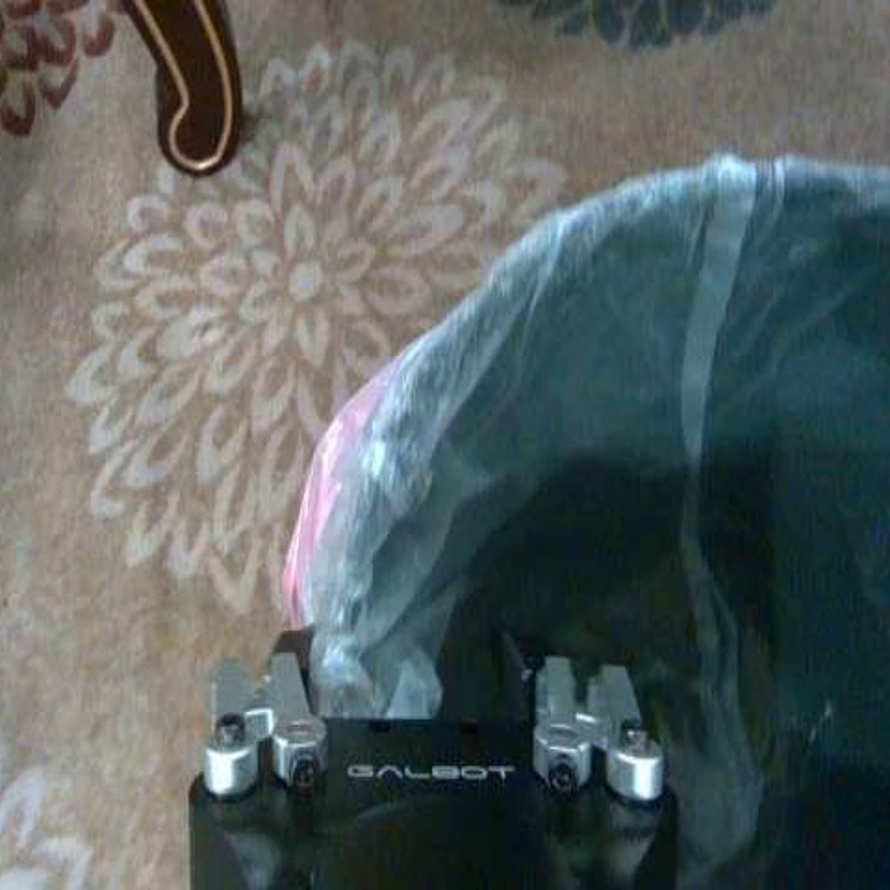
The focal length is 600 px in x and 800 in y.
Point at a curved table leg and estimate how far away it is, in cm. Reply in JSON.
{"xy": [190, 134], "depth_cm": 55.5}
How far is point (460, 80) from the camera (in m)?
0.551
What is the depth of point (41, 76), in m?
0.697
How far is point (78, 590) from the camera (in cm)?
46.3
